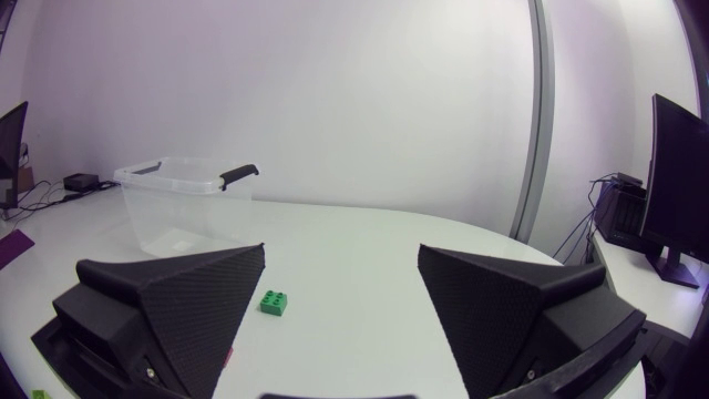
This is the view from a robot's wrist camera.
1. Please tell me whether the green brick located at [275, 302] or the point at [310, 68] is farther from the camera.
point at [310, 68]
2. Please tell me whether the container located at [182, 200] or the point at [373, 51] is farther from the camera.
point at [373, 51]
3. Please tell me whether the point at [357, 70] or the point at [300, 251] is farther from the camera.
point at [357, 70]
4. Please tell me whether the point at [401, 293] or the point at [437, 116] is farther from the camera.
point at [437, 116]
5. From the camera, how far is the point at [544, 95] in centimeters? Just the number.
49.0
